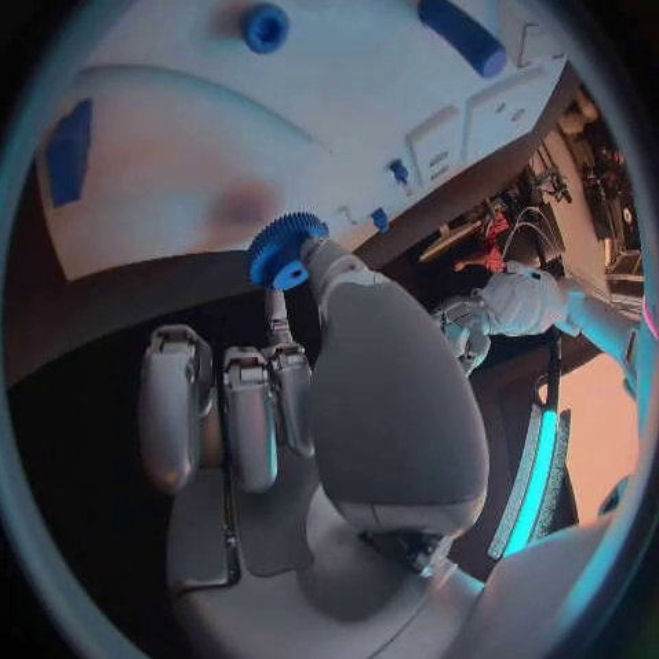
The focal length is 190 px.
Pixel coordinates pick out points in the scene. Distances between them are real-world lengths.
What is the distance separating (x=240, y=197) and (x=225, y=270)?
10.2 centimetres

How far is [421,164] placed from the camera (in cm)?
15.9

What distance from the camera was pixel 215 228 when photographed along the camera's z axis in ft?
0.411

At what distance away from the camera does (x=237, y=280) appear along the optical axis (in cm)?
23.8

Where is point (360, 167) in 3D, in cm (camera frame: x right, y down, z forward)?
(2.9, -11.7, 14.4)

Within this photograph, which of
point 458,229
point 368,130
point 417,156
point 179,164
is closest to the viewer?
point 179,164

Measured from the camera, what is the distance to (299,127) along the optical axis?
3.30 inches

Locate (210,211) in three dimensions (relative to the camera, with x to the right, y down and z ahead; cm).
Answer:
(-8.5, -6.8, 10.7)

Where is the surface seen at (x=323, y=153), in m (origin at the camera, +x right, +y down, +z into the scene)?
(-0.004, -0.102, 0.113)

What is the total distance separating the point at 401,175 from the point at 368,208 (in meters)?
0.076

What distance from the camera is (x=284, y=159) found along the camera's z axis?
0.337ft

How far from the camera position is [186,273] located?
0.503ft

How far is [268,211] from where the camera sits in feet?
0.475

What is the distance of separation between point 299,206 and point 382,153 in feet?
0.284

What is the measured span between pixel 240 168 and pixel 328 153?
0.211 feet

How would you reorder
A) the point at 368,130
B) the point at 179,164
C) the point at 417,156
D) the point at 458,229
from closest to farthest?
the point at 179,164 < the point at 368,130 < the point at 417,156 < the point at 458,229

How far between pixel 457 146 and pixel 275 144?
200 millimetres

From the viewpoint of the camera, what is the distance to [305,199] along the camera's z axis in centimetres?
15.4

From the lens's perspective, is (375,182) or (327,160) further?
(375,182)

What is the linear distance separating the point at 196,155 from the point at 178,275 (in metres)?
0.118

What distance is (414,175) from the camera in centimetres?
18.6

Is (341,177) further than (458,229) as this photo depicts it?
No

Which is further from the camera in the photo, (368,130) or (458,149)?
(458,149)
